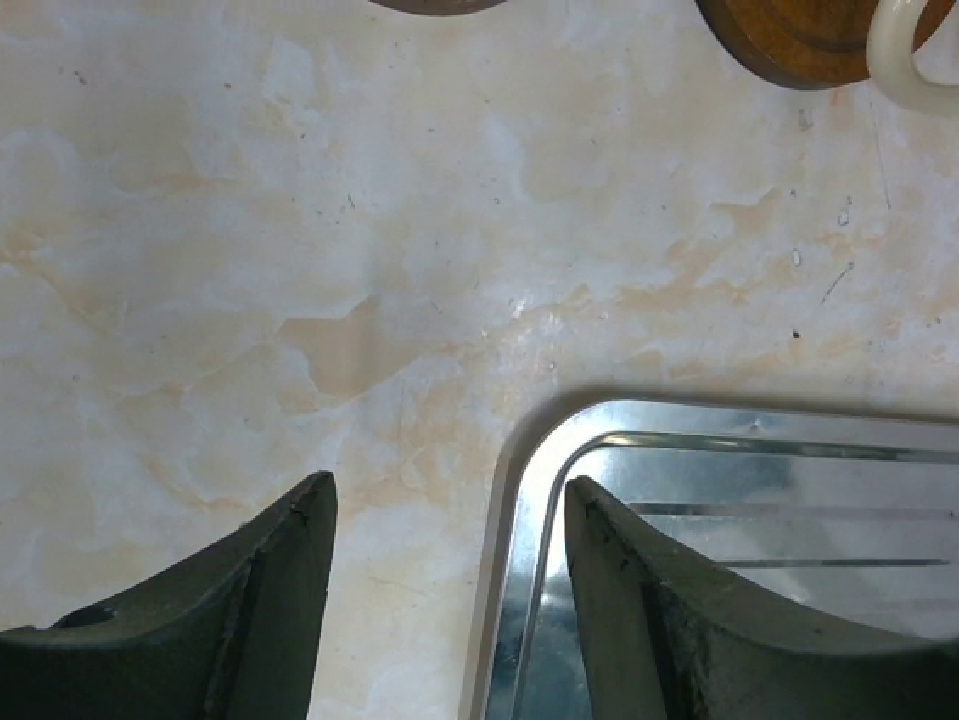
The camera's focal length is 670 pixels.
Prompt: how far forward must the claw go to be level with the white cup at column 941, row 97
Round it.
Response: Roughly 8 centimeters ahead of the tips.

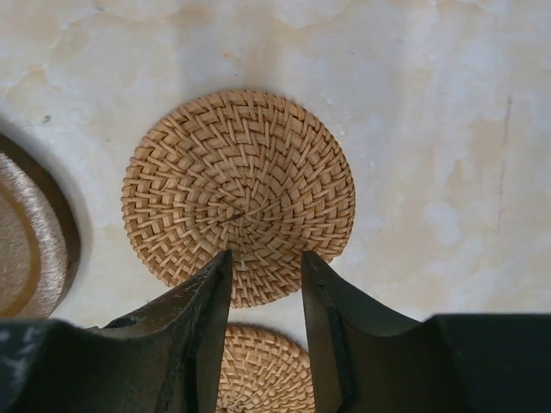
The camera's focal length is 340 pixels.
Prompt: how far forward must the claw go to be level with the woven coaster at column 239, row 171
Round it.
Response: Roughly 2 centimeters ahead of the tips.

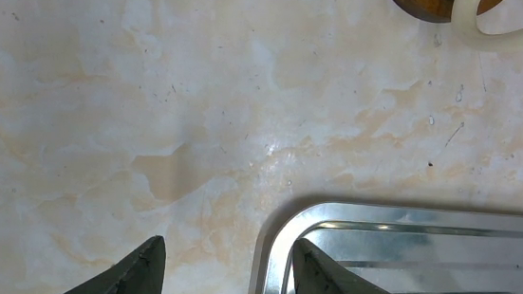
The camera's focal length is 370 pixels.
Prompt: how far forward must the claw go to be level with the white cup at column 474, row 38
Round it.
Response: Roughly 11 centimeters ahead of the tips.

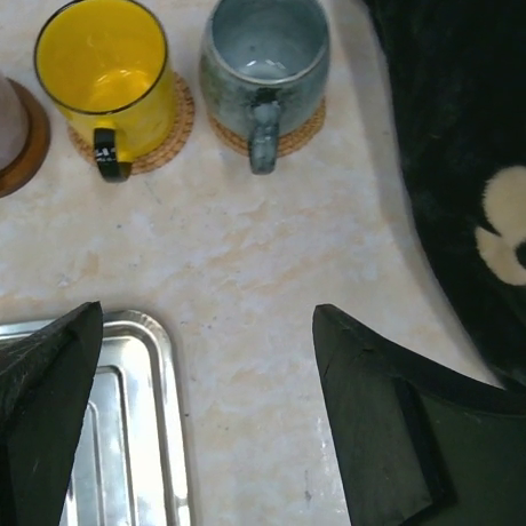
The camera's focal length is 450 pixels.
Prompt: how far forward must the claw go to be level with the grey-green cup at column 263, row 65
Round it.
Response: Roughly 27 centimeters ahead of the tips.

